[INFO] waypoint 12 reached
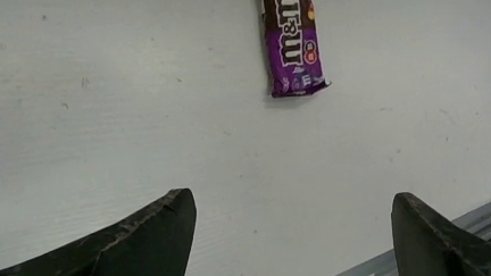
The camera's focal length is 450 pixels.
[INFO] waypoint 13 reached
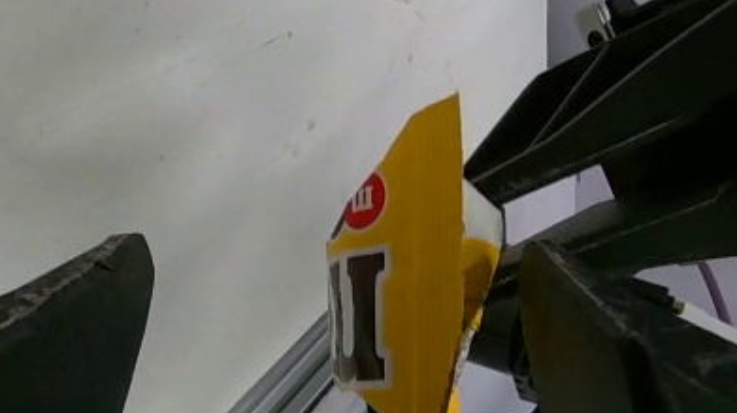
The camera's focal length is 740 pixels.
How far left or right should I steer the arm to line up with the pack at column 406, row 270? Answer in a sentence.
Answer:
The lateral offset of the pack at column 406, row 270 from the gripper fingertips is 1.5 cm right.
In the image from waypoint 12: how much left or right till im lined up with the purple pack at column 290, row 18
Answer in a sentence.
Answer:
The side offset from the fingertips to the purple pack at column 290, row 18 works out to 1.1 cm left.
